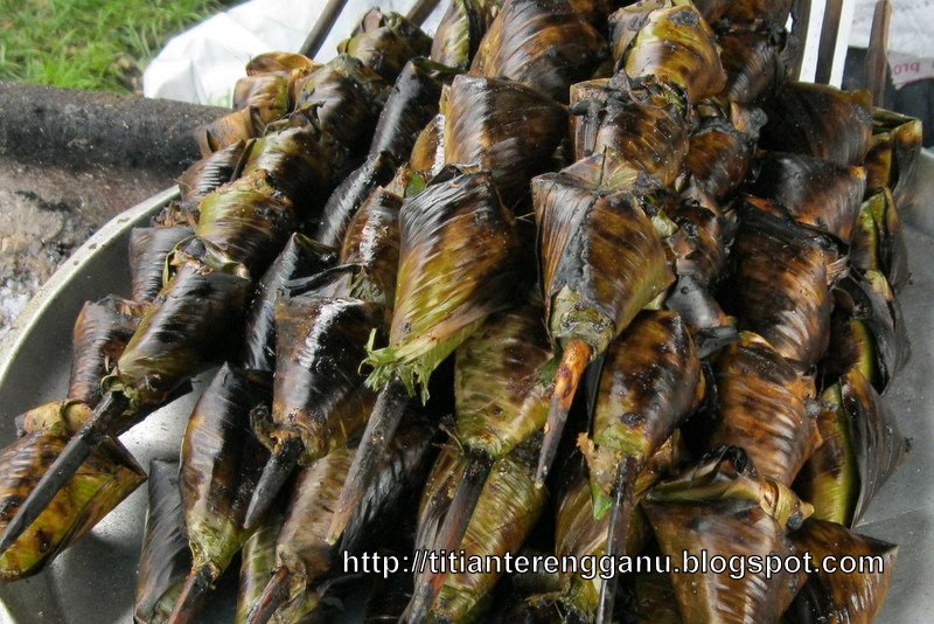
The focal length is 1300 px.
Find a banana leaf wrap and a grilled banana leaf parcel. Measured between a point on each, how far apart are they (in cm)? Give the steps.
Banana leaf wrap: at (447, 275), depth ≈ 55.1 cm
Grilled banana leaf parcel: at (781, 286), depth ≈ 65.7 cm
Gap in the image plane ≈ 16.8 cm
Depth gap = 65.7 - 55.1 = 10.6 cm
Distance = √(gap in the image plane² + depth gap²) = √(16.8² + 10.6²) = 19.9 cm
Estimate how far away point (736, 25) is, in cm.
81.8
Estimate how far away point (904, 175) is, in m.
0.840
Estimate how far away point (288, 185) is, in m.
0.765
